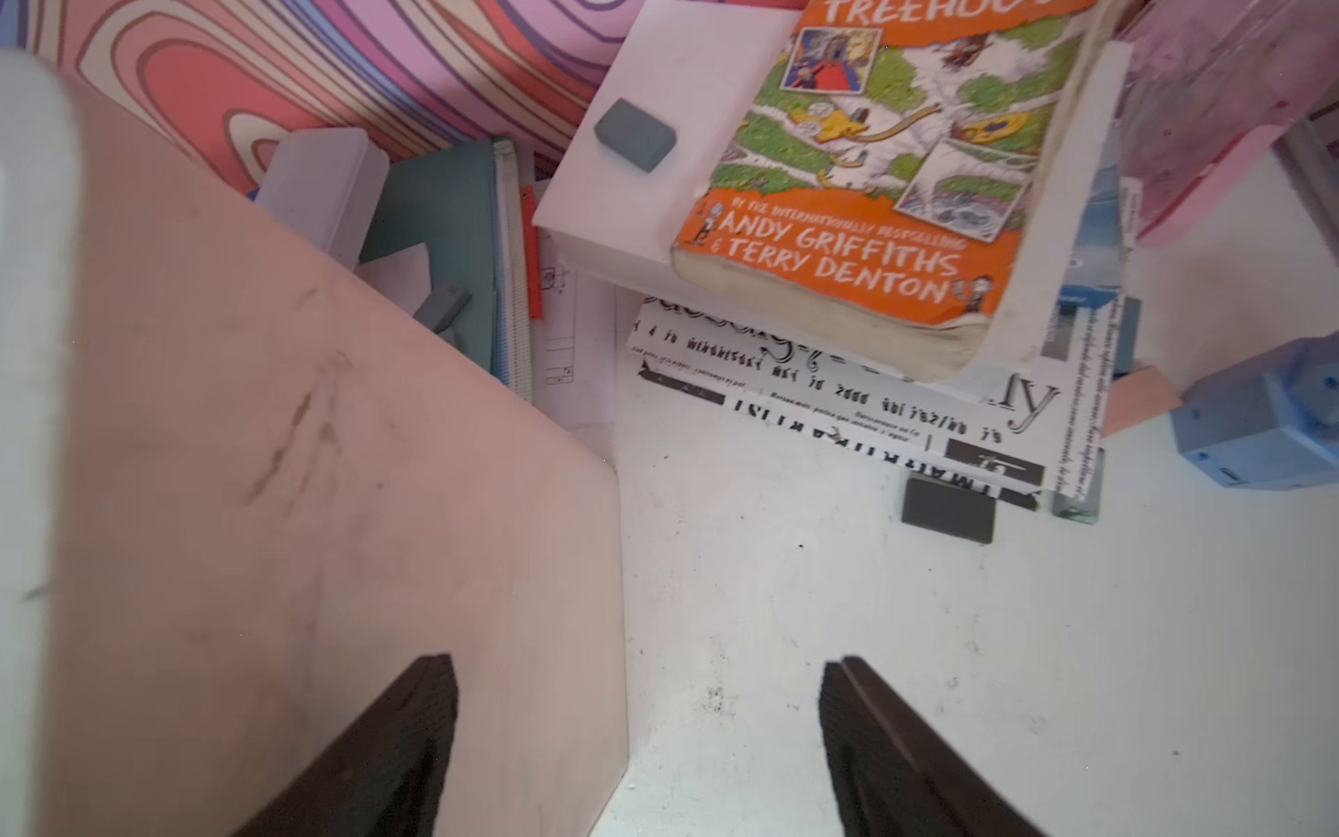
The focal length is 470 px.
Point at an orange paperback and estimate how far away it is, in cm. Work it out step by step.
Location: (872, 178)
Edges: (762, 85), (1035, 173)
Size in the image = sqrt((1035 - 762)^2 + (173 - 85)^2) = 287 px
Actual size ≈ 12.4 cm
Depth = focal length * actual size / size in the image = 470 * 12.4 / 287 = 20.3 cm
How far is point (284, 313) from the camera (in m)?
0.097
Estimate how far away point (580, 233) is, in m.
0.271
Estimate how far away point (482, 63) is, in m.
0.342
